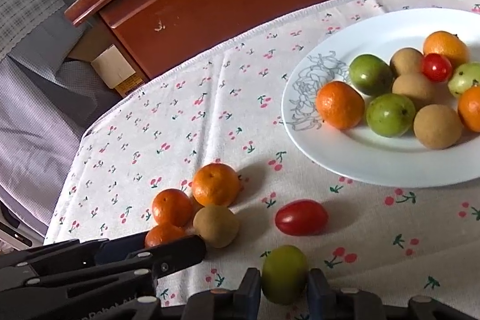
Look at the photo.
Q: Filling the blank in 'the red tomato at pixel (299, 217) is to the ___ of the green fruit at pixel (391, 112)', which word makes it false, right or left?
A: right
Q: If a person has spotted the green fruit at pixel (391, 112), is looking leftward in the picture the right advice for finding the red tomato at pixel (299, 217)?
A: yes
